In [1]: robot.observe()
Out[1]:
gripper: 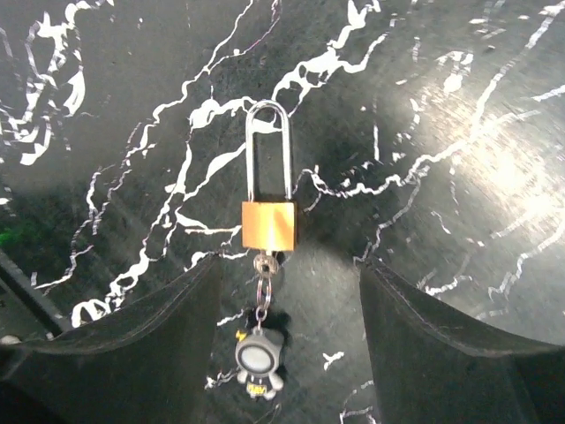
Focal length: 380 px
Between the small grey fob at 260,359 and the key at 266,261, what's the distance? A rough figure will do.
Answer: 55mm
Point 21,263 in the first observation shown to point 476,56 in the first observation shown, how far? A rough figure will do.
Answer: 318mm
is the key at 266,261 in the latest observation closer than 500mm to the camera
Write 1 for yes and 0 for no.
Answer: 1
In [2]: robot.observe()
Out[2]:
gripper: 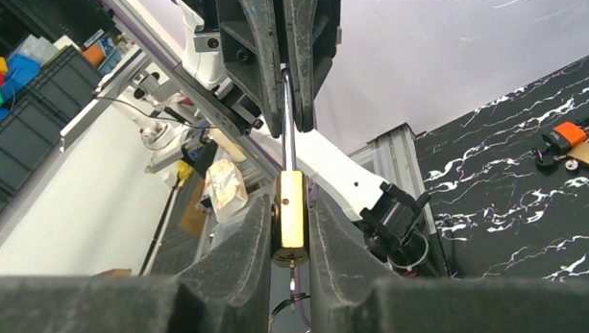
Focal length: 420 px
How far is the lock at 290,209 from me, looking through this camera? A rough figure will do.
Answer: 129mm
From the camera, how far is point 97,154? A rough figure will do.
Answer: 2763mm
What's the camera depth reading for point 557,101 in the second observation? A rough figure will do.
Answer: 682mm
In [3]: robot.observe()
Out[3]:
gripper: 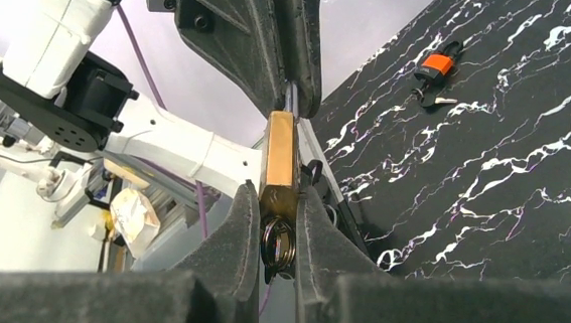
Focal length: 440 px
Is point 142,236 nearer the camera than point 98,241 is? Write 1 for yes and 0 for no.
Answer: 1
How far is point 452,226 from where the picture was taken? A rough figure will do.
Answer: 511mm
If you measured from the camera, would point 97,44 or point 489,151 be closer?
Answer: Point 489,151
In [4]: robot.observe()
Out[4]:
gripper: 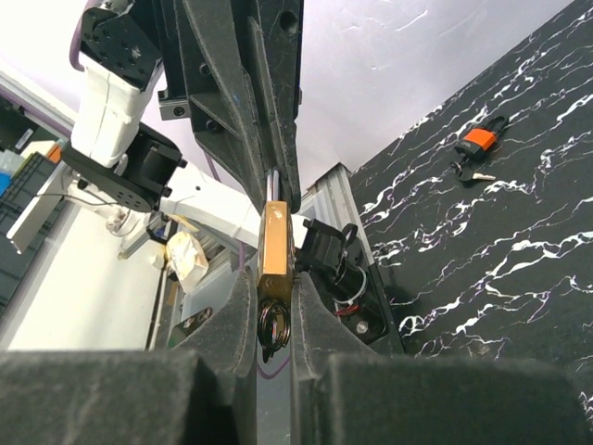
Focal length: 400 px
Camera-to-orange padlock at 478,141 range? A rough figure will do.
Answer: 603mm
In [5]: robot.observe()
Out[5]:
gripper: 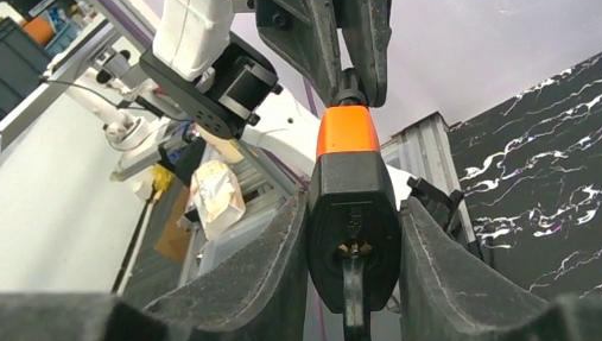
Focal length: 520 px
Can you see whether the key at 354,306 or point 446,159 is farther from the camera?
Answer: Point 446,159
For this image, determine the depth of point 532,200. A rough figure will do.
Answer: 648mm
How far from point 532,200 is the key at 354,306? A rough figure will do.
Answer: 605mm
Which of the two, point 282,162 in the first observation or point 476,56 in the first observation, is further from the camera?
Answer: Point 282,162 in the first observation
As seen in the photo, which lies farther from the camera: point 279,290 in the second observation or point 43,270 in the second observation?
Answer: Point 43,270 in the second observation
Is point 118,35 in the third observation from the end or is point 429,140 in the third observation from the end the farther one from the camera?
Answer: Point 118,35 in the third observation from the end
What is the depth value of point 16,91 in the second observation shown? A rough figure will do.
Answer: 2465mm
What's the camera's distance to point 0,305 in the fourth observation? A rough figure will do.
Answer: 2032mm
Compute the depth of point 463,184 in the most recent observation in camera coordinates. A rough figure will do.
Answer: 746mm
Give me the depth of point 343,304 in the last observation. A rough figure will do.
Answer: 121mm
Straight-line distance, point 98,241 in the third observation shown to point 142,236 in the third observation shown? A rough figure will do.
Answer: 2364mm
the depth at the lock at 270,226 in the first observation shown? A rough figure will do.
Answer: 205mm
